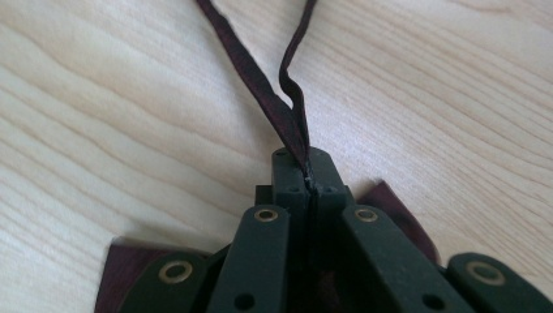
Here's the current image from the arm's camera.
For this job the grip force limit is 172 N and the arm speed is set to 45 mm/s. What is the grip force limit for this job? 172 N
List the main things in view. Black gripper, dark reddish strap, light wooden surface
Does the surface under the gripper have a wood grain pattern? Yes, it does.
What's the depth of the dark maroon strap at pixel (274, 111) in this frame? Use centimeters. I'd estimate 8.9 centimeters.
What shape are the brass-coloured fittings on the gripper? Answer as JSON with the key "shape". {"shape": "ring"}
